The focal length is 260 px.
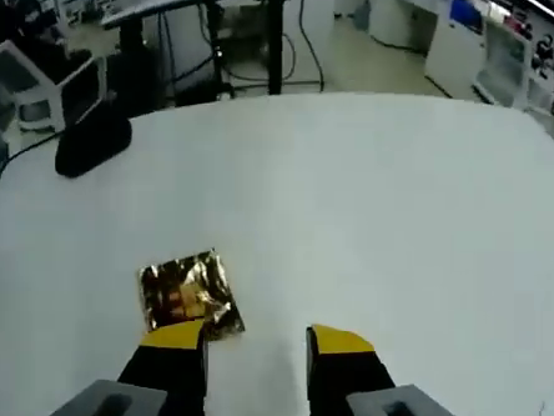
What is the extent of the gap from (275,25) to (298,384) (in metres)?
0.605

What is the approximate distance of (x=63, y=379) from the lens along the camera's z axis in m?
0.108

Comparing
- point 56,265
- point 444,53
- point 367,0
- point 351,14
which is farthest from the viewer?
point 351,14

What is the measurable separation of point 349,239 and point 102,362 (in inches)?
7.84

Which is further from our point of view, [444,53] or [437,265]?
[444,53]

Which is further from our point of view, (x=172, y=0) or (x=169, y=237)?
(x=172, y=0)

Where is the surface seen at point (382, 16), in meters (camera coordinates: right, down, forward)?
(1.287, -2.184, 2.294)

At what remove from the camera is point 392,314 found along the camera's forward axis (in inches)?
6.35

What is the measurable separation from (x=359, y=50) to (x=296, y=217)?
2835 mm

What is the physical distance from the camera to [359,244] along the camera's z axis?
193 millimetres

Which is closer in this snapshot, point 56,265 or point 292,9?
point 56,265

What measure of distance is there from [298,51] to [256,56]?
46.5cm

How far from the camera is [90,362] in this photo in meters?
0.122

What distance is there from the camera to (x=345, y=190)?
0.733 ft

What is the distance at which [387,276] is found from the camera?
178 millimetres

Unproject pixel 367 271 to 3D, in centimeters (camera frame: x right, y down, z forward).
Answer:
(6.6, 4.6, 18.0)

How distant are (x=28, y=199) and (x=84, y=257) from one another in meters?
0.132

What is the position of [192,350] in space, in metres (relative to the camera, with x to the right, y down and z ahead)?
(-0.029, 0.051, 0.081)

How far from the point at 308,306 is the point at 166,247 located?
0.109 meters

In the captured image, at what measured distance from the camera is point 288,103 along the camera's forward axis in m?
0.300

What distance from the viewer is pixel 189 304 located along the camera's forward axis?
0.154 meters

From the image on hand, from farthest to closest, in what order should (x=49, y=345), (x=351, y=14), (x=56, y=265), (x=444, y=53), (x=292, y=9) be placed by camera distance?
(x=351, y=14)
(x=444, y=53)
(x=292, y=9)
(x=56, y=265)
(x=49, y=345)

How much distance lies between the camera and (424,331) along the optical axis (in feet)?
0.501
